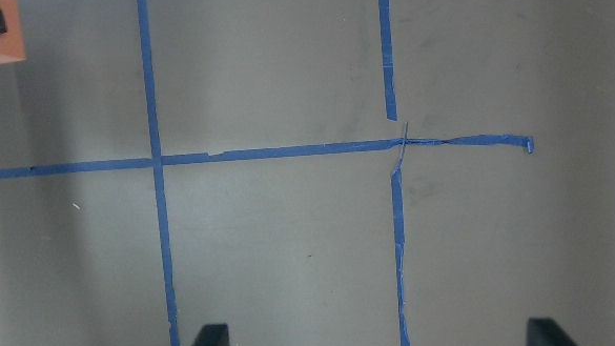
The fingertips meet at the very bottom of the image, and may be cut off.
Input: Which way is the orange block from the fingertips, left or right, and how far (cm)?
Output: 26.8 cm left
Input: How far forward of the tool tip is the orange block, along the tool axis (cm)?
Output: 22.9 cm
